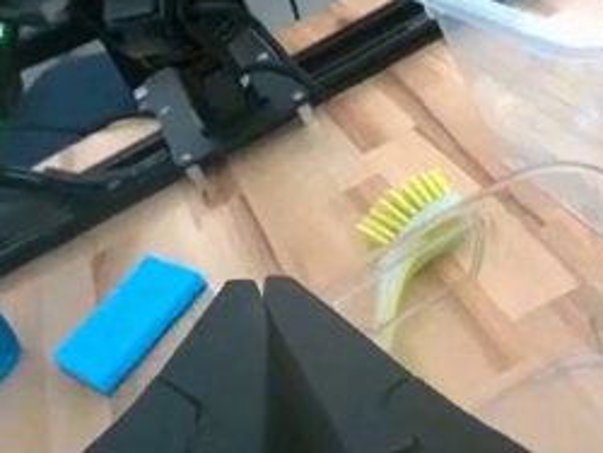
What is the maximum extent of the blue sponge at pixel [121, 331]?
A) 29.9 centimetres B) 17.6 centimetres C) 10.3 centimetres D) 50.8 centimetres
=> C) 10.3 centimetres
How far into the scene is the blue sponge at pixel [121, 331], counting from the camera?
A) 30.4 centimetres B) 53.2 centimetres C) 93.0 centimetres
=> B) 53.2 centimetres
